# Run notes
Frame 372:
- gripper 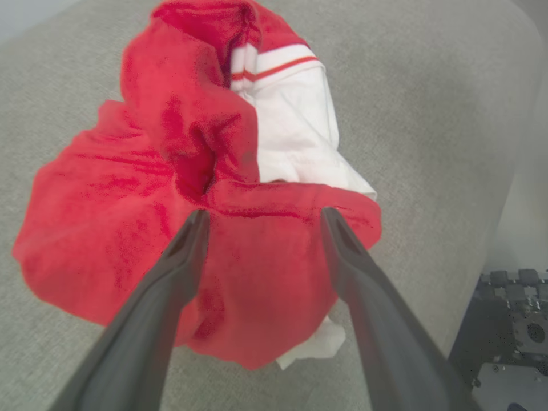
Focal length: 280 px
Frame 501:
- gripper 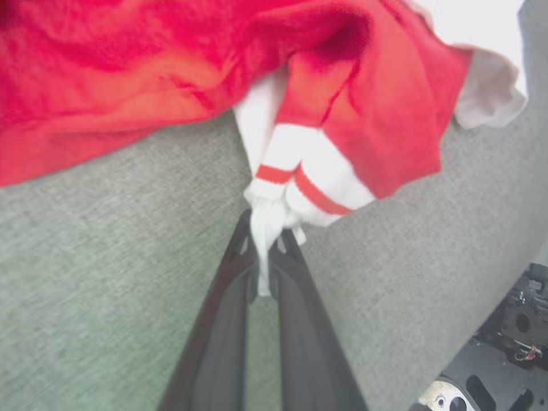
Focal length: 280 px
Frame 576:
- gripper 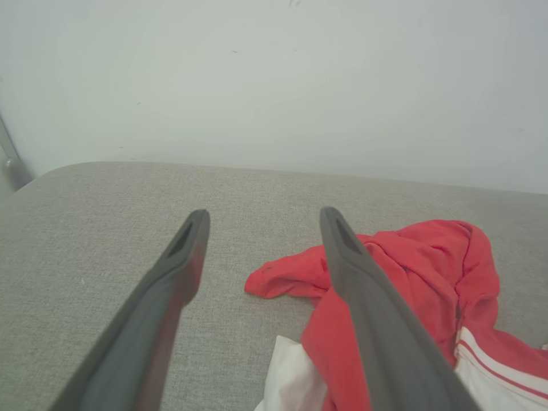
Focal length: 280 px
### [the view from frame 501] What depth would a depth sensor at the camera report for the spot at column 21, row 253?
Around 9.6 cm.

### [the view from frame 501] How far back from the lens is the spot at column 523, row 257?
Roughly 15.3 cm from the viewpoint.

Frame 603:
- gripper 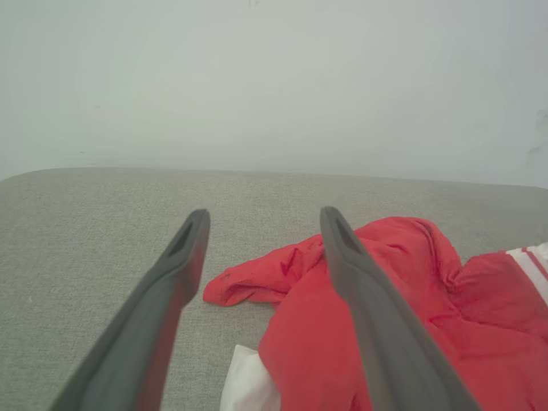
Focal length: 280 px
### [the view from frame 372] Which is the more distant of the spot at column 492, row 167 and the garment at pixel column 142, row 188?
The spot at column 492, row 167 sits farther back.

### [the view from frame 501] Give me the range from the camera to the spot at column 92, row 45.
Roughly 9.0 cm from the viewpoint.

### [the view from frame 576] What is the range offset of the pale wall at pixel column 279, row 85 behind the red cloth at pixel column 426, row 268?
The pale wall at pixel column 279, row 85 is 34.3 cm farther back.

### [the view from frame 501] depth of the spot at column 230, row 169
That's 11.5 cm.

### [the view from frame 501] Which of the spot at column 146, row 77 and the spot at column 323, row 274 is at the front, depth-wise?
The spot at column 146, row 77, by the look of it.

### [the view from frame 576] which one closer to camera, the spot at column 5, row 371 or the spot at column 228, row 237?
The spot at column 5, row 371, by the look of it.

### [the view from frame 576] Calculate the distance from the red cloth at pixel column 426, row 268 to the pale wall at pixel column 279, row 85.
46.6 cm

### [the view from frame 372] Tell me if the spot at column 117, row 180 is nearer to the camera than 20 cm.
yes

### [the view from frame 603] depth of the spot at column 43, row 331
22.5 cm, roughly.

